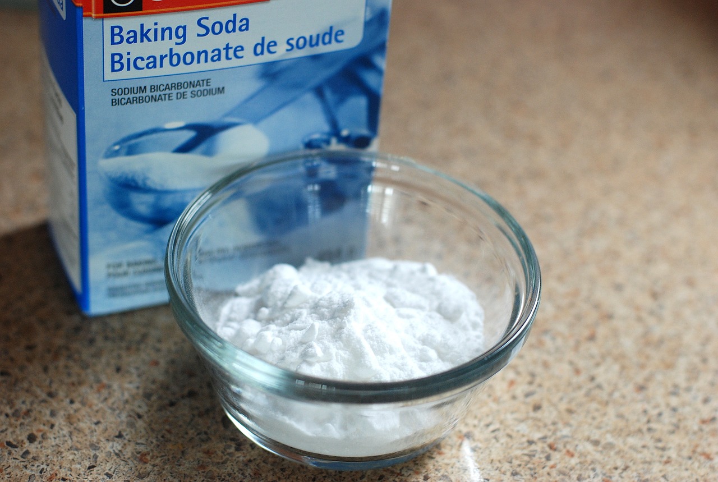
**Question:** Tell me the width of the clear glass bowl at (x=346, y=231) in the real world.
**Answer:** about 4.0 inches

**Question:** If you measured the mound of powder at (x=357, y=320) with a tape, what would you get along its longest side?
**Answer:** about 2.6 inches

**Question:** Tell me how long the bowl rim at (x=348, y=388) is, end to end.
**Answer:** about 3.4 inches

